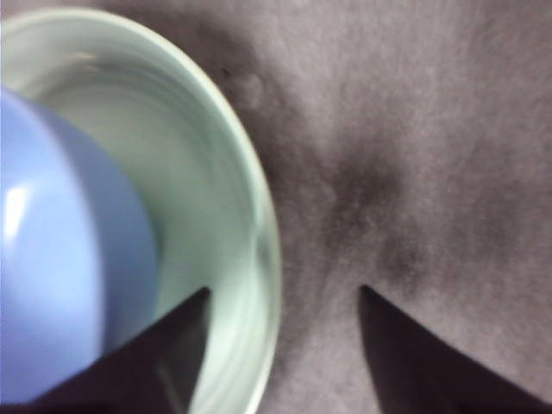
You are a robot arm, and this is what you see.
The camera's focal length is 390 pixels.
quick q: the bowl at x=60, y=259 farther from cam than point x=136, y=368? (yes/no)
Yes
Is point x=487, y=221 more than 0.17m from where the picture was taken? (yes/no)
No
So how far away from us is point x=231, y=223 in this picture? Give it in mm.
Approx. 149mm
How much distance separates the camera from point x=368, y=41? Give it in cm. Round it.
Approx. 14cm
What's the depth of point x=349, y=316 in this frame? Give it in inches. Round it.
Approx. 5in
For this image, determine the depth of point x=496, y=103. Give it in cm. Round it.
Approx. 13cm
